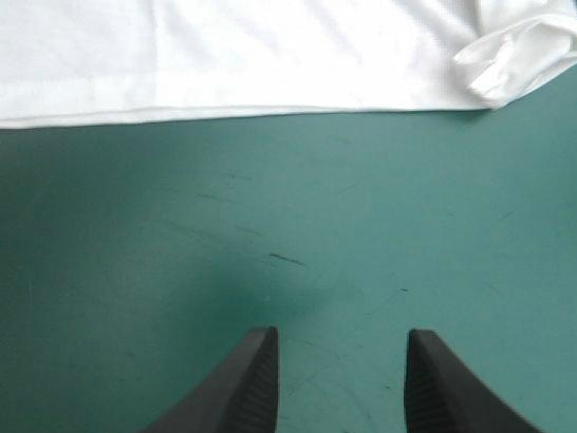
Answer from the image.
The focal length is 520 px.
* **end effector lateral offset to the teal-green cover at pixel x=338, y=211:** Left 0.1 cm.
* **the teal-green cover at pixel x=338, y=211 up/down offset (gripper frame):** Down 2.8 cm.
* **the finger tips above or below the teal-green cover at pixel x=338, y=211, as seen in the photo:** Below.
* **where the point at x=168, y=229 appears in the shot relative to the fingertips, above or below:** Above.
